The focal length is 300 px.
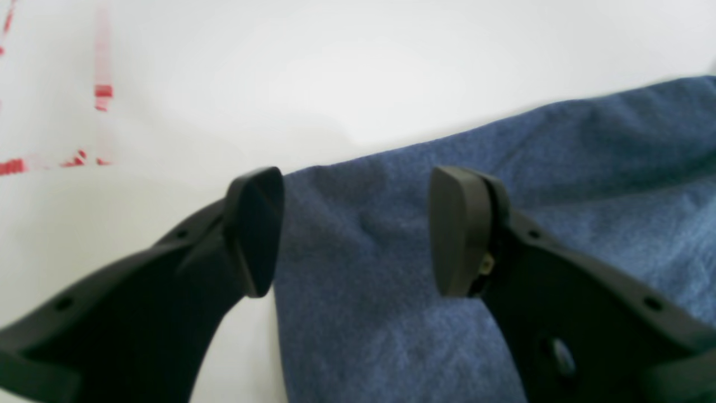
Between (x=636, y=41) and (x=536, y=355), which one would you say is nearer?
(x=536, y=355)

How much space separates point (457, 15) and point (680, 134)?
0.428ft

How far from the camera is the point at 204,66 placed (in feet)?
0.545

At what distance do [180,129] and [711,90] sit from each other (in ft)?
0.915

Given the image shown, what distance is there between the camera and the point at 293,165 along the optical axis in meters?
0.162

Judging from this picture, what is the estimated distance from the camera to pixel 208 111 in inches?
6.47

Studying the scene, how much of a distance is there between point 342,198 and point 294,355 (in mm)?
82

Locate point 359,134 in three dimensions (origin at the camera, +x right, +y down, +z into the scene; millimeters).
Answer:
(-2, -38, 163)

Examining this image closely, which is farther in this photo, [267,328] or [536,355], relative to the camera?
[267,328]

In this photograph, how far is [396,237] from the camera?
15.6cm

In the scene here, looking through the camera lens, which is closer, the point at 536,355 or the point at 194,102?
the point at 536,355

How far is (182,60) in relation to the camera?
166mm

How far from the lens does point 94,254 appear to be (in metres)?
0.158

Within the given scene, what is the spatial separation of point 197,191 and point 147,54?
0.269 feet

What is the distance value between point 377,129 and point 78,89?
0.165 metres

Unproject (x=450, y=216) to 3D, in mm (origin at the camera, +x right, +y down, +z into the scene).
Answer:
(25, 3, 86)

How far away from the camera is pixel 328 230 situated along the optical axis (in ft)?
0.512

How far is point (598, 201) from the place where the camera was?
15.6 cm

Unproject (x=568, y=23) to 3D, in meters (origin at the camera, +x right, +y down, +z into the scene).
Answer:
(0.113, -0.100, 0.165)

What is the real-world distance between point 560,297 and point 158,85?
20.3 centimetres

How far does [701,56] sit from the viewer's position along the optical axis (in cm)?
16.4
